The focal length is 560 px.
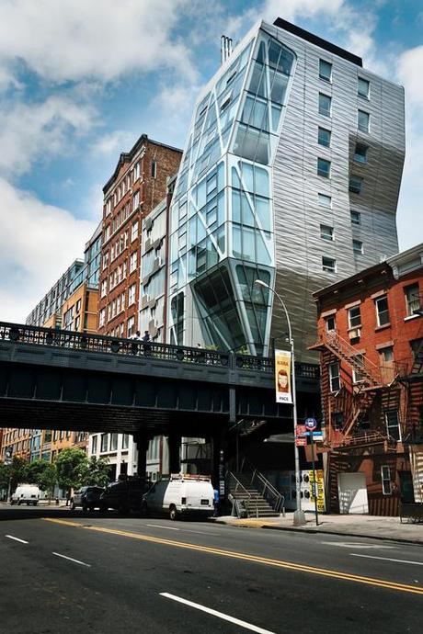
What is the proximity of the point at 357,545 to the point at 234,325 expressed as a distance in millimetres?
34966

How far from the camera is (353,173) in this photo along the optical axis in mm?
60250

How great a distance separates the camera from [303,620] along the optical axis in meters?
6.61

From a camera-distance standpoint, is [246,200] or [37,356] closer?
[37,356]

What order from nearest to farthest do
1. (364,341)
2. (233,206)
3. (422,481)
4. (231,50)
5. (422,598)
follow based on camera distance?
(422,598), (422,481), (364,341), (233,206), (231,50)

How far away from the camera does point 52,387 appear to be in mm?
30750

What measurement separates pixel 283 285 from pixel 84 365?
25.6 m

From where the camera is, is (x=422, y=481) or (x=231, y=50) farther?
(x=231, y=50)

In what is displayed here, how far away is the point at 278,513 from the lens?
108ft

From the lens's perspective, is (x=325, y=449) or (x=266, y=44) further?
(x=266, y=44)

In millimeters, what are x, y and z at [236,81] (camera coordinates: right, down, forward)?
(2483, -23163, 54875)

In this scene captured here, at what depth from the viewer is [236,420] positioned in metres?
38.0

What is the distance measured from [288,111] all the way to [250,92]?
476cm

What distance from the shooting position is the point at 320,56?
5919 centimetres

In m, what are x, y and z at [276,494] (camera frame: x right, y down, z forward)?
(3.88, 10.65, 33.44)

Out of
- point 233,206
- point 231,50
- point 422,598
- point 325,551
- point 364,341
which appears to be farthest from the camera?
point 231,50

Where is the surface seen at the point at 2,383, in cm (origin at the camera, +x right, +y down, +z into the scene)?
(-1111, 354, 2967)

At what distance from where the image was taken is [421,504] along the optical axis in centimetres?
2308

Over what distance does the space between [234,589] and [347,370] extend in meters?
27.5

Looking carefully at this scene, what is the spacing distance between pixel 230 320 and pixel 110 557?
129 ft

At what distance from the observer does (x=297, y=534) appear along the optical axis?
69.6 ft

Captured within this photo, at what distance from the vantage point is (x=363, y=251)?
5884 centimetres

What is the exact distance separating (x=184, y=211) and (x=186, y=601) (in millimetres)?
54841
